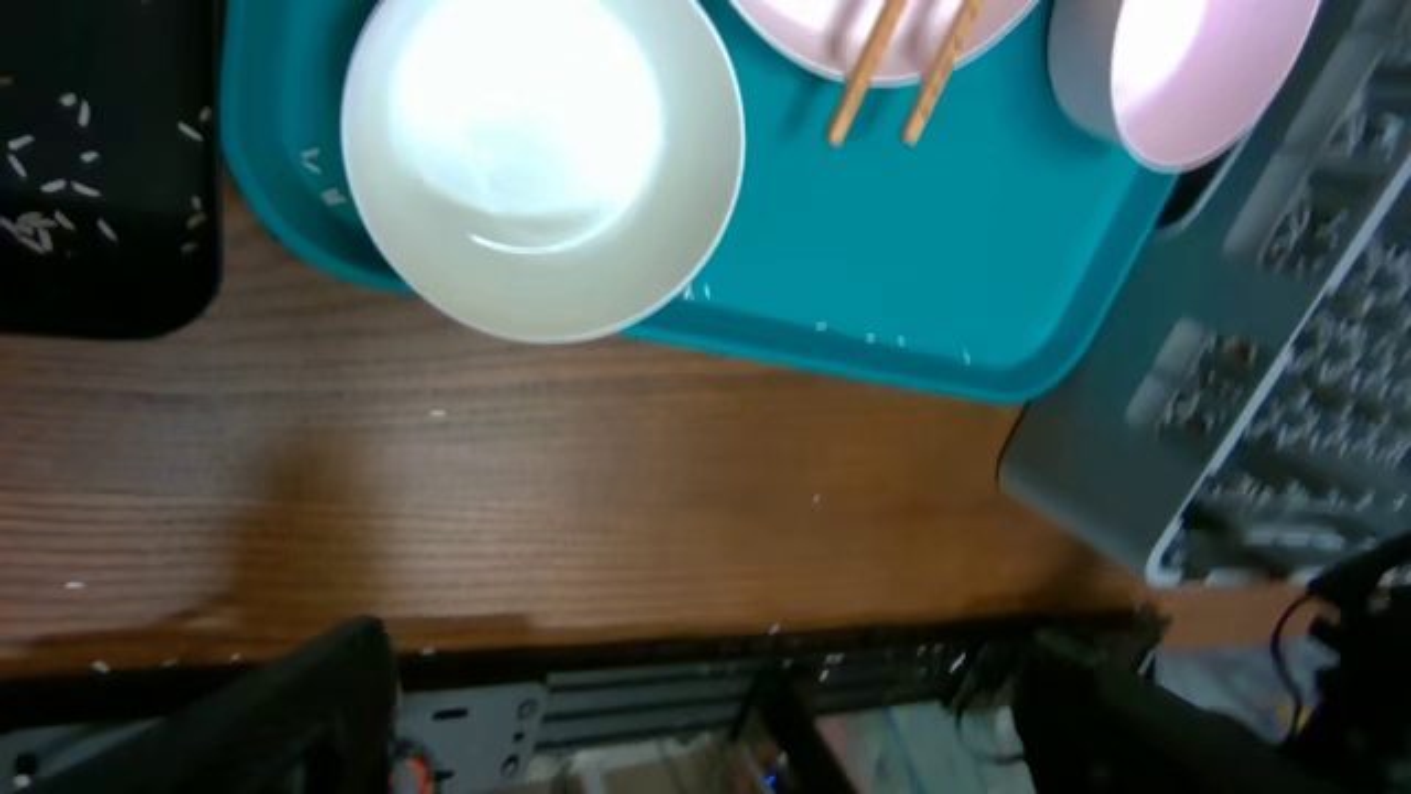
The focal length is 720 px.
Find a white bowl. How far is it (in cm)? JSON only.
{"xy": [545, 111], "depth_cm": 24.6}
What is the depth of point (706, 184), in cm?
24.6
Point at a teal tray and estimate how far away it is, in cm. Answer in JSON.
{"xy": [918, 267], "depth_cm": 34.7}
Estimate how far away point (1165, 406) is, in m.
0.365
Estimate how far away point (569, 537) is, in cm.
34.2
